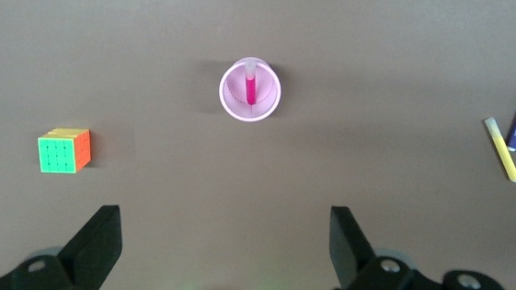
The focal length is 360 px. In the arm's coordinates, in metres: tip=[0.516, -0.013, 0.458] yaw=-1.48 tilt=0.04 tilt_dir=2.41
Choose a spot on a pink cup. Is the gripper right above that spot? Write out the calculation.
Pink cup: pixel (237, 108)
Where the gripper would land: (250, 100)
Gap right in the image ~ -0.021 m
Gap up in the image ~ -0.008 m
Image right, in the arm's axes = (cos(yaw), sin(yaw)) = (cos(-1.48), sin(-1.48)) = (0.091, -0.996)
Image up, in the arm's axes = (-sin(yaw), cos(yaw)) = (0.996, 0.091)
Move = gap right * image right + gap up * image up = -0.021 * (0.091, -0.996) + (-0.008) * (0.996, 0.091) = (-0.010, 0.020) m
Target = tip + move = (0.516, -0.013) + (-0.010, 0.020) = (0.506, 0.007) m
Length of the move = sqrt((-0.010)**2 + 0.020**2) = 0.022 m
Lined up (within 0.02 m)? 0.022 >= 0.02, so no
